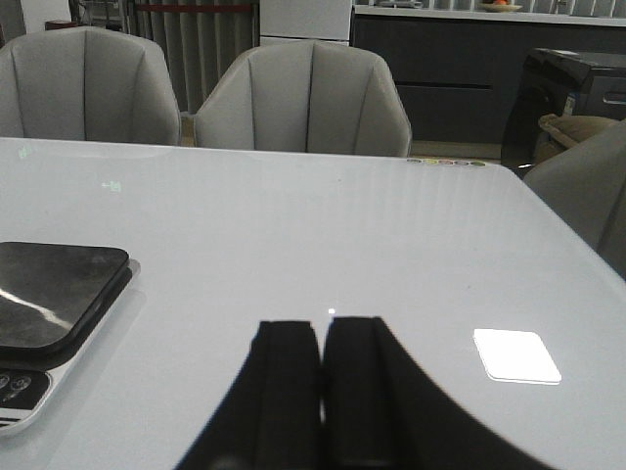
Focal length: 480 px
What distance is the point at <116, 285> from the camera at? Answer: approximately 414 mm
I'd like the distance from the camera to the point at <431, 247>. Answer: approximately 575 mm
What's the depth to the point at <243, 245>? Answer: approximately 557 mm
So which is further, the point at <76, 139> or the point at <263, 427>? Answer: the point at <76, 139>
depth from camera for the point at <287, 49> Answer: approximately 1167 mm
